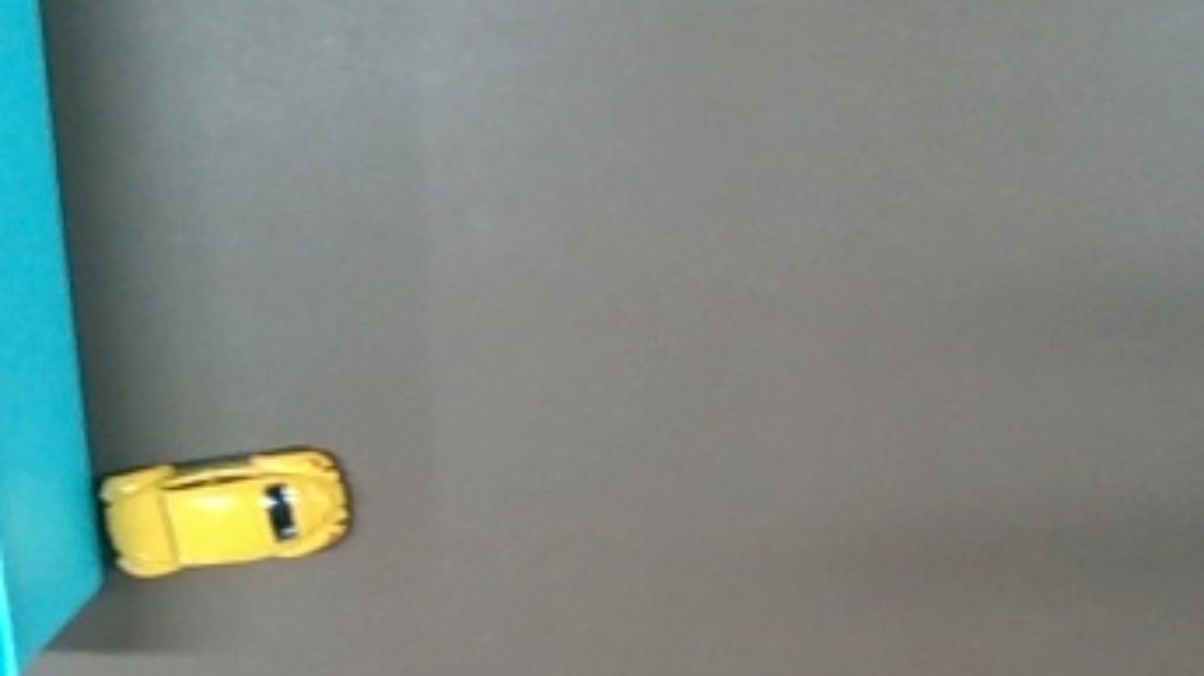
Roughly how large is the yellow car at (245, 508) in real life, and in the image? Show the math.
Physical size ≈ 10.7 cm
Edge pixels: (110, 528), (349, 494)
Size in the image = √((349 − 110)² + (528 − 494)²) = 241 px
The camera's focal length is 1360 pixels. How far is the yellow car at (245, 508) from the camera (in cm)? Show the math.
Depth = focal length × physical size ÷ size in the image = 1360 × 10.7 ÷ 241 = 60.4 cm
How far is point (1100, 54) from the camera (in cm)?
53.9
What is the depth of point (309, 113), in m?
0.56
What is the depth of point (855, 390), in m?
0.58
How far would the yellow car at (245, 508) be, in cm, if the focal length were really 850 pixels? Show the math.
Depth = focal length × physical size ÷ size in the image = 850 × 10.7 ÷ 241 = 37.7 cm
